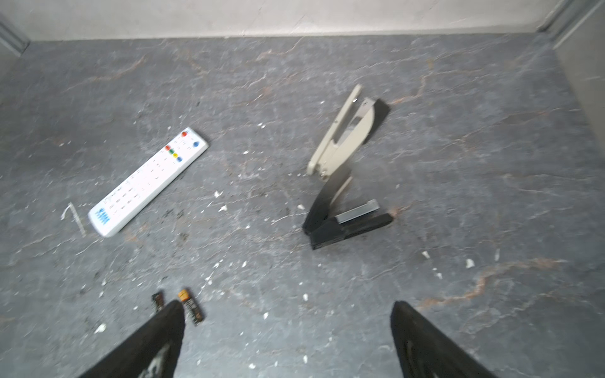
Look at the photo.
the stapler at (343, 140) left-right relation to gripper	Right.
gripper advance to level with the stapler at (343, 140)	22.8 centimeters.
